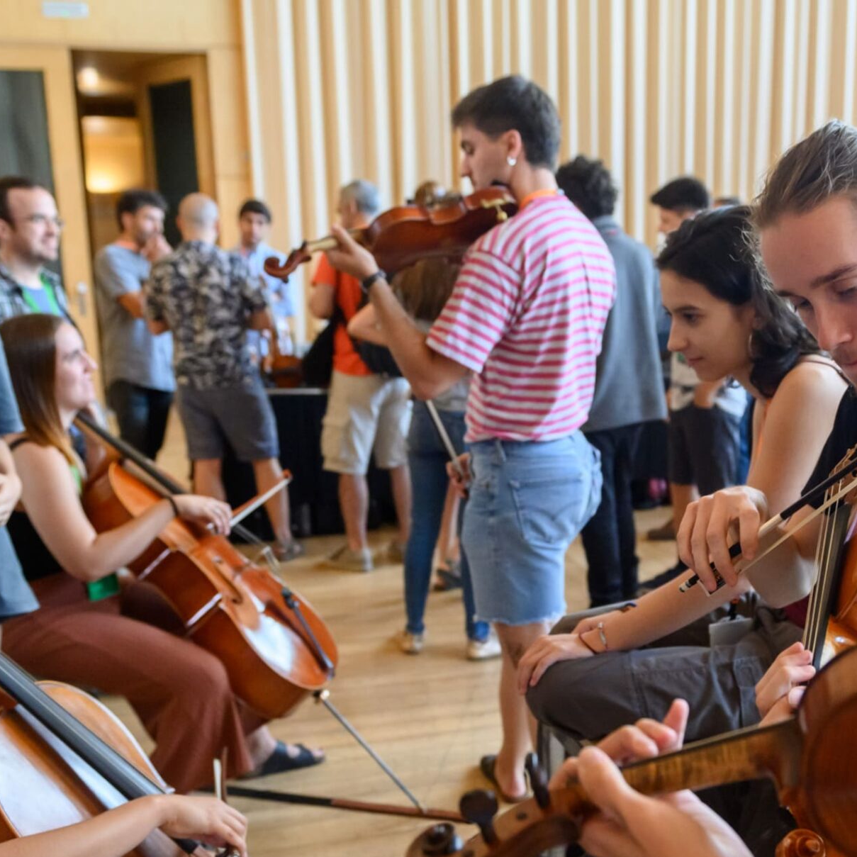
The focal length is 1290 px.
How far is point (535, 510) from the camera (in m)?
2.561
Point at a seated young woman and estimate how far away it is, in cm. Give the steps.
Position in the image: (778, 469)
Edges: (631, 719), (746, 213)
Size in the image = √((746 − 631)² + (719 − 213)²) = 519 px
Actual size ≈ 78.3 cm
Distance = focal length × actual size ÷ size in the image = 1290 × 78.3 ÷ 519 = 194.6 cm
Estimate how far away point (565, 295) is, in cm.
250.8
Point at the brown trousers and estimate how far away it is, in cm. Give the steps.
Position in the image: (137, 673)
Edges: (30, 587), (256, 763)
Size in the image = √((256 − 30)² + (763 − 587)²) = 286 px
Actual size ≈ 55.3 cm
Distance = focal length × actual size ÷ size in the image = 1290 × 55.3 ÷ 286 = 249.4 cm
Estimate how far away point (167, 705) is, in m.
2.492
